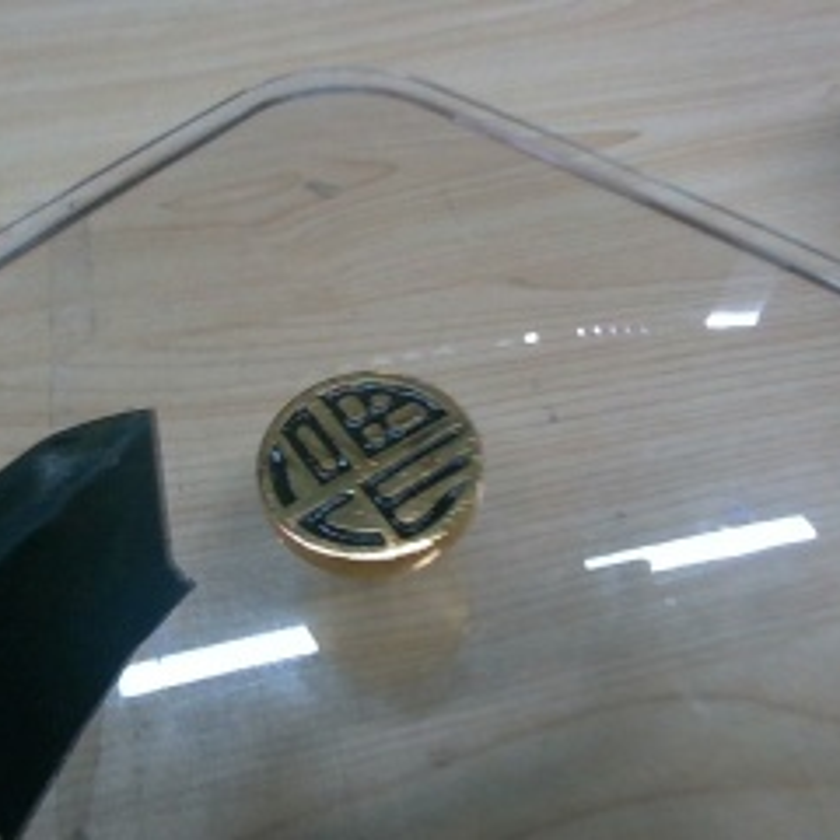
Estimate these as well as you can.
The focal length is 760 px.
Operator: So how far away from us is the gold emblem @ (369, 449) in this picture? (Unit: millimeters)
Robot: I'd estimate 111mm.
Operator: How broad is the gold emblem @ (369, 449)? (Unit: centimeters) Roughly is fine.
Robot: Maybe 3cm.
